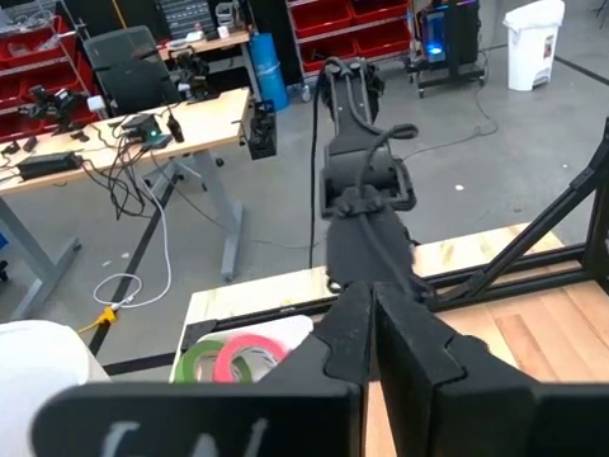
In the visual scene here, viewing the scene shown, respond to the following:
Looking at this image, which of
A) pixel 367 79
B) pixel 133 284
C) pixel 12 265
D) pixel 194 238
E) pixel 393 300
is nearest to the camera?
pixel 393 300

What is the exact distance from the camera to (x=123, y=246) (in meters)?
2.917

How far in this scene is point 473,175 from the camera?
263.0 cm

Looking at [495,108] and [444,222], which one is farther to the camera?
[495,108]

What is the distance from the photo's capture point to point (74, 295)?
2.595 metres

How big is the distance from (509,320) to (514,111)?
312.4 cm

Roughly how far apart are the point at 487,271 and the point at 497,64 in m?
4.242

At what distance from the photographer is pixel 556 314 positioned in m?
0.642

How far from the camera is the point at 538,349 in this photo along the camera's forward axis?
0.601 meters

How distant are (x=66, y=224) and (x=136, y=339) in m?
1.696

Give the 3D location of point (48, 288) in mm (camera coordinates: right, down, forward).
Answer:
(-1588, 377, 2668)

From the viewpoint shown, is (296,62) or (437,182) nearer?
(437,182)

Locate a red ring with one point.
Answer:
[232, 356]

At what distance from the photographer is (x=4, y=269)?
2957mm

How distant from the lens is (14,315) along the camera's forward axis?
2.520 m

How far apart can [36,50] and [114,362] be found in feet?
10.147

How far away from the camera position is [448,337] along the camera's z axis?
2.85 inches

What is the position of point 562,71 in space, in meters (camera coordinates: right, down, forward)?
(2.429, -1.476, 3.670)
